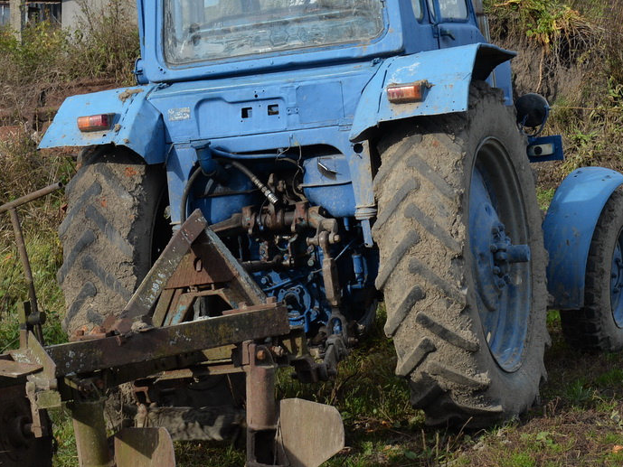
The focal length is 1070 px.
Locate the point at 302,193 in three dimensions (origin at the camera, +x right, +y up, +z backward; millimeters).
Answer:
(-40, 175, -4705)

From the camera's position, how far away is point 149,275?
153 inches

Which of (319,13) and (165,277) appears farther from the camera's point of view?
(319,13)

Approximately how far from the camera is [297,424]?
380 centimetres

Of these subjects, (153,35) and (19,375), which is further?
(153,35)

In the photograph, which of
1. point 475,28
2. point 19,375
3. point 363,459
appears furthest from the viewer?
point 475,28

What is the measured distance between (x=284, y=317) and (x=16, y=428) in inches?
41.0

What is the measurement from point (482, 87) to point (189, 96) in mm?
1291

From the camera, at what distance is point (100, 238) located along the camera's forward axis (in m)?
4.50

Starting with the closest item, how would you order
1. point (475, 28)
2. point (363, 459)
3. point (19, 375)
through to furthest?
point (19, 375), point (363, 459), point (475, 28)

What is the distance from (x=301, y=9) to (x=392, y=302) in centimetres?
152

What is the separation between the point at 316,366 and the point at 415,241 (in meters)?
0.62

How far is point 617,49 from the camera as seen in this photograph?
11.1 m

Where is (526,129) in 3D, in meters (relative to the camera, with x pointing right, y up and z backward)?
(1.29, 0.62, -6.43)

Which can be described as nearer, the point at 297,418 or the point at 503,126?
the point at 297,418

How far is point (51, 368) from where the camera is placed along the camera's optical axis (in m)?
3.27

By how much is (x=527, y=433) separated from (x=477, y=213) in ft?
3.23

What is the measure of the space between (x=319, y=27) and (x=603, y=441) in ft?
7.17

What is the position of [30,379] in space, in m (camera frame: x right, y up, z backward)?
(-0.89, -0.46, -3.35)

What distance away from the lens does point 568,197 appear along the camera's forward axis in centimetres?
601

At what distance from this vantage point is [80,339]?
11.5 feet

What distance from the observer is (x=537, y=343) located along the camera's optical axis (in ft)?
16.6

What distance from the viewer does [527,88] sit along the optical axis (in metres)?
11.5
